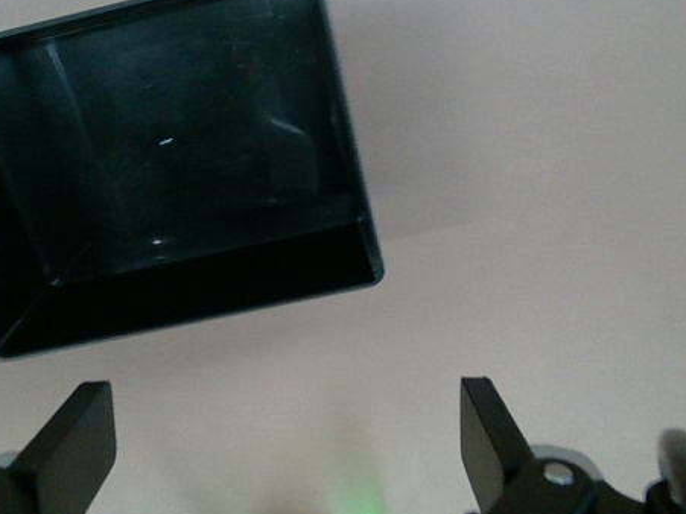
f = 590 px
Q: Based on the wrist camera image, which vertical direction must the end effector shift to point directly at the box at column 169, row 155?

up

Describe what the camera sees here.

A black, open-topped rectangular container sits on a plain pale surface and is partly cut off at the upper left. Two dark gripper fingers reach in from the bottom corners, with a faint green glow on the surface between them.

How far laterally do the gripper fingers have to travel to be aligned with the box at column 169, row 155 in centimeters?

12.1 left

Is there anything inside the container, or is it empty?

The container looks empty.

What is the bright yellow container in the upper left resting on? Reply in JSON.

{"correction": "The container is black, not bright yellow.", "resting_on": "a plain pale surface"}

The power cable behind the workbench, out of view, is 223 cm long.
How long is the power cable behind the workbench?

223 cm long

